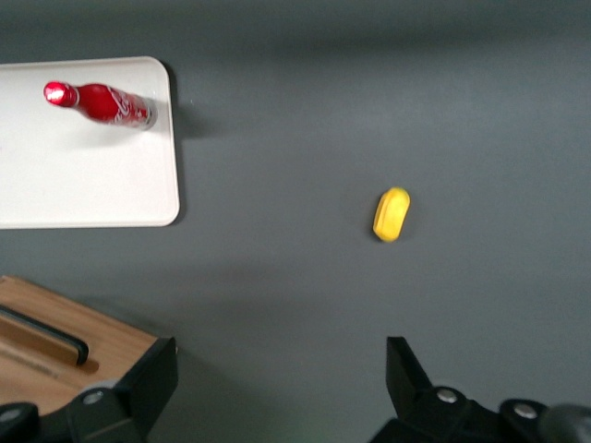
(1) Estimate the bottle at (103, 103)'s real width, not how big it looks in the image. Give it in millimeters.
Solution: It's about 48 mm across.
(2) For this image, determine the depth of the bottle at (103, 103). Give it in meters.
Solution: Depth: 0.450 m.
